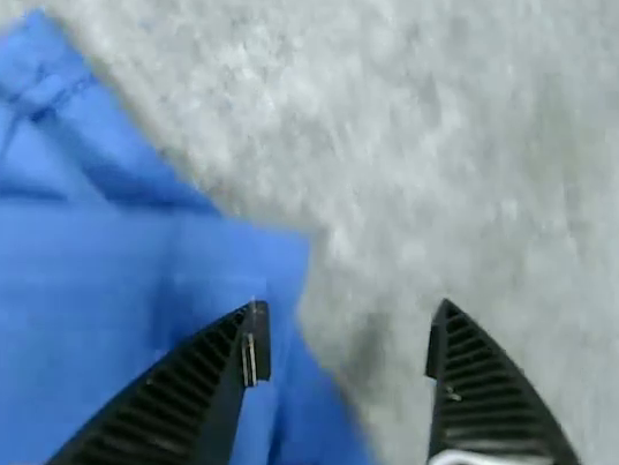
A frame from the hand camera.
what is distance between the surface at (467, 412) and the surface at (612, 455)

12.2 centimetres

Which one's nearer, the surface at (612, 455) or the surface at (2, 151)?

the surface at (2, 151)

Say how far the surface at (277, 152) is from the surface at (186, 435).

8.5 centimetres

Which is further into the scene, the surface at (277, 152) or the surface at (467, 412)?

the surface at (277, 152)

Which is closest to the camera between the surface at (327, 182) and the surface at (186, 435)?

the surface at (186, 435)

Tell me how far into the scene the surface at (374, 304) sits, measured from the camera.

16.4 centimetres

